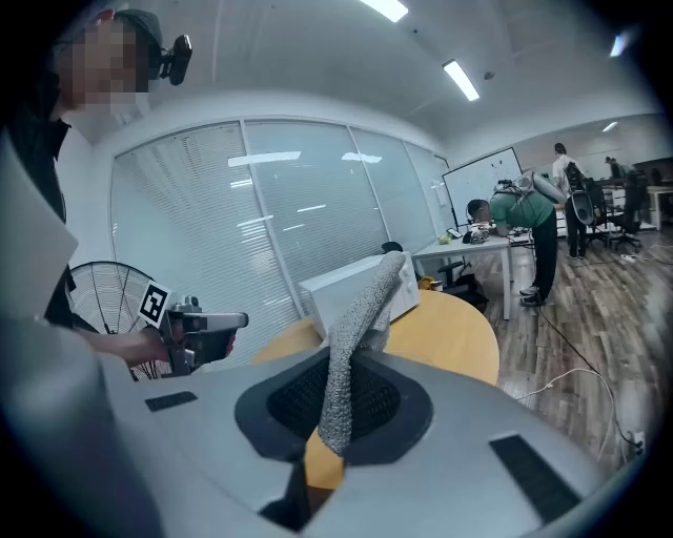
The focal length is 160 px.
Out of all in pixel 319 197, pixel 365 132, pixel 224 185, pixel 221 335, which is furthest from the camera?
pixel 365 132

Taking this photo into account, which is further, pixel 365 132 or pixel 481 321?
pixel 365 132

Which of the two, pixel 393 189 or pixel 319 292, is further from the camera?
pixel 393 189

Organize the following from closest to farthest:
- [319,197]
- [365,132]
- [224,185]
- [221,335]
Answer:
[221,335]
[224,185]
[319,197]
[365,132]

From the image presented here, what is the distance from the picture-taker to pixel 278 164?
107.4 centimetres

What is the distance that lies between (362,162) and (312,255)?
1215 millimetres

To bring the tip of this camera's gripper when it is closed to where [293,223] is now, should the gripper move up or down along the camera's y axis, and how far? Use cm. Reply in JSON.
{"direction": "up", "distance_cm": 39.1}

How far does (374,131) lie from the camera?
67.30 inches

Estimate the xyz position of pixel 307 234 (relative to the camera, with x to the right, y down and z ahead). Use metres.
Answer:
(-0.223, -0.260, 1.174)

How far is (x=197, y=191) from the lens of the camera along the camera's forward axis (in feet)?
2.563

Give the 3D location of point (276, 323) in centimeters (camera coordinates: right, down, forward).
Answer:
(-41.2, 36.6, 100.6)

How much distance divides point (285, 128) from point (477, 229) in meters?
2.066

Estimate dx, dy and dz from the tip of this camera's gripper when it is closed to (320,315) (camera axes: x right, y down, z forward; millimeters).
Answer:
(-48, 98, 394)

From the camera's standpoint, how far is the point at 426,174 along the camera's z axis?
7.509ft

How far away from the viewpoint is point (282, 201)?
1.086 meters

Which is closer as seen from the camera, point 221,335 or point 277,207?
point 221,335

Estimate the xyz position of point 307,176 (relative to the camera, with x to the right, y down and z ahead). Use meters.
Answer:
(-0.245, -0.776, 1.200)

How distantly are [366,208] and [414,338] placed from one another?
1.318 meters

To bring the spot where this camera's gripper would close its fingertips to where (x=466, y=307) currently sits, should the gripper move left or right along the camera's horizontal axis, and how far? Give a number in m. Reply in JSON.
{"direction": "right", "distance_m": 0.514}

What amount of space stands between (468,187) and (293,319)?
3.044 m

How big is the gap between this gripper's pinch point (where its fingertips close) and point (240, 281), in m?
1.012

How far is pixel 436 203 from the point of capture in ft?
7.701

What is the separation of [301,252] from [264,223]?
0.333 metres

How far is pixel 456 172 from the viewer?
2011mm

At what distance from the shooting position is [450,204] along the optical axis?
2.363m

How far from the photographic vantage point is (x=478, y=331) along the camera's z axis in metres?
0.371

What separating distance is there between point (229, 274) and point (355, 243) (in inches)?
40.16
